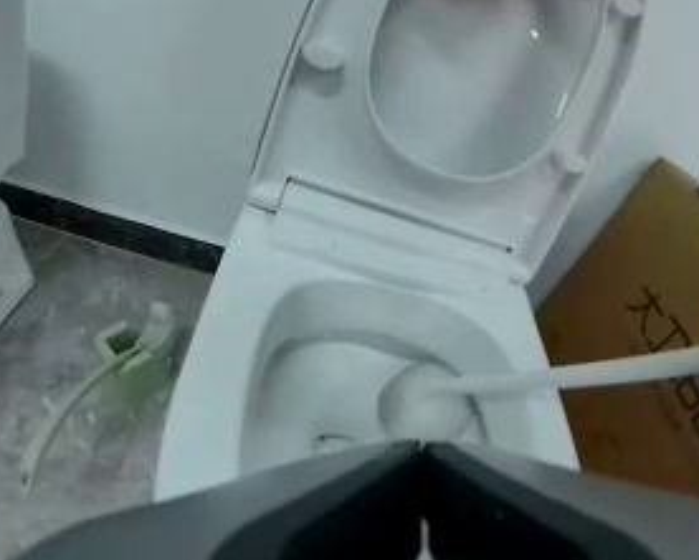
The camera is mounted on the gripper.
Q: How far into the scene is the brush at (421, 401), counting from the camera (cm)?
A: 42.0 centimetres
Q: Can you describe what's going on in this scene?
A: A white toilet with its lid and seat raised is seen from above, with a white-handled tool with a rounded head resting in the bowl. A pale green item with a long curved handle lies on the grey floor to the left, and a brown cardboard box with dark writing leans on the right. Dark gripper jaws show at the bottom edge.
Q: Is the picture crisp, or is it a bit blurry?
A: It is somewhat soft and blurry, with little fine detail.
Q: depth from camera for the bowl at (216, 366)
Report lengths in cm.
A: 28.9 centimetres
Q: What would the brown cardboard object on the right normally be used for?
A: Packing, storing or shipping things.
